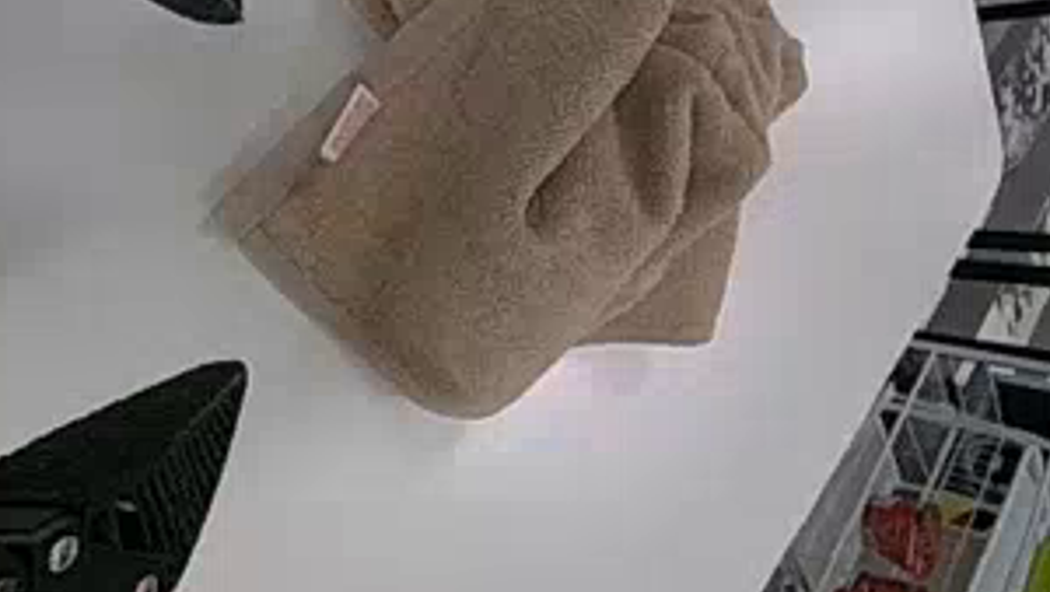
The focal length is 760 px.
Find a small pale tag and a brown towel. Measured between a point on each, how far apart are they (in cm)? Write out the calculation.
Small pale tag: at (362, 106), depth: about 26.2 cm
Brown towel: at (484, 215), depth: about 23.8 cm
Offset across the image: about 5.7 cm
Depth offset = 26.2 - 23.8 = 2.4 cm
Total distance = sqrt(offset across the image^2 + depth offset^2) = sqrt(5.7^2 + 2.4^2) = 6.2 cm
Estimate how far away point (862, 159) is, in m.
0.54
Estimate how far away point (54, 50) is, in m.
0.22
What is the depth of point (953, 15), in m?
0.64
